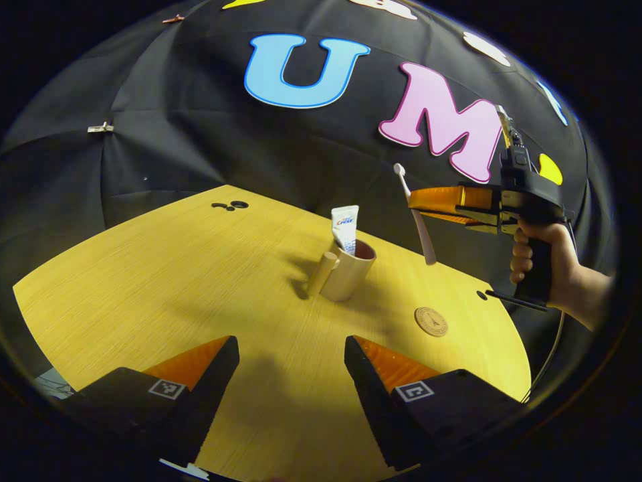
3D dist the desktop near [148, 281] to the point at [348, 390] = 31.2 centimetres
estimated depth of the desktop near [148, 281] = 22.4 centimetres
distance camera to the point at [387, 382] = 8.3 centimetres
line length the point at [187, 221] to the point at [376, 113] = 53.4 centimetres
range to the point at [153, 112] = 41.5 centimetres
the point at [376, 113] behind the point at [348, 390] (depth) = 23.6 centimetres
